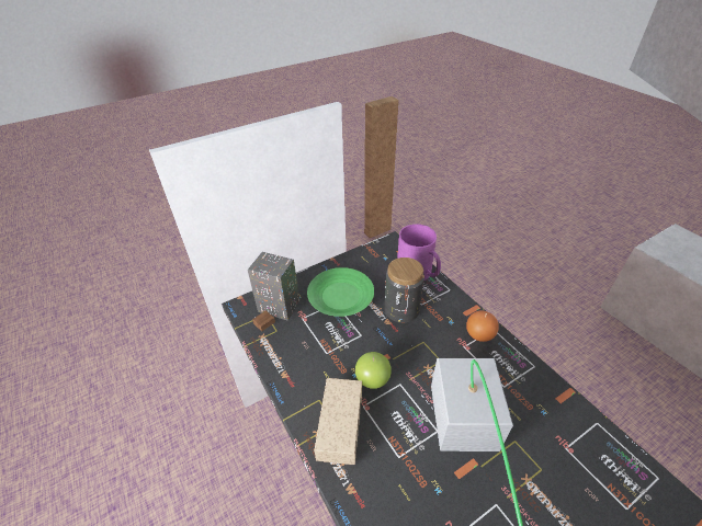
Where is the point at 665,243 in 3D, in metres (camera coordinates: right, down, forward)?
(1.445, -0.088, 1.938)

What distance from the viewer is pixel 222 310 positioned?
1.423m

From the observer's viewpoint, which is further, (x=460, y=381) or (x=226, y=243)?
(x=226, y=243)

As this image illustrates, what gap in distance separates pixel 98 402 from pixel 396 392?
1628mm

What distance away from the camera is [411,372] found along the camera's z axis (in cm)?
85.0

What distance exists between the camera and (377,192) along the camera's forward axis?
2.458 m

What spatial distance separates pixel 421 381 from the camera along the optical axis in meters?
0.833

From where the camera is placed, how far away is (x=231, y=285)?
4.533 feet

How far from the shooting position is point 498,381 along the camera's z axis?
71.9 cm

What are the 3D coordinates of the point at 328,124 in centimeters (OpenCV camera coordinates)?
(-6.5, -40.3, 122.4)

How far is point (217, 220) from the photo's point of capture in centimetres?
121.2

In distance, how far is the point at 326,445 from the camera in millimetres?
700

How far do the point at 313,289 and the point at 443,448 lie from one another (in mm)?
452

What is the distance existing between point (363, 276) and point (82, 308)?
1.937 m

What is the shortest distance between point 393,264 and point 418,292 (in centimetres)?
7.8

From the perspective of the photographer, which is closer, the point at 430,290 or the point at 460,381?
the point at 460,381

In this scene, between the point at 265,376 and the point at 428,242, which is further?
the point at 428,242

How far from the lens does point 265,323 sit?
3.045 ft

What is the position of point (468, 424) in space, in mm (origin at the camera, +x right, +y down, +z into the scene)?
(186, 256, 666)

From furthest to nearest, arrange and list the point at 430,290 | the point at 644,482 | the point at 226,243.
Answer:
1. the point at 226,243
2. the point at 430,290
3. the point at 644,482

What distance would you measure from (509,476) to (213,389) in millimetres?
1642

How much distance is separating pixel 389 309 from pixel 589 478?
461 millimetres

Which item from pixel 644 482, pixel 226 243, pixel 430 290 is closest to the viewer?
pixel 644 482
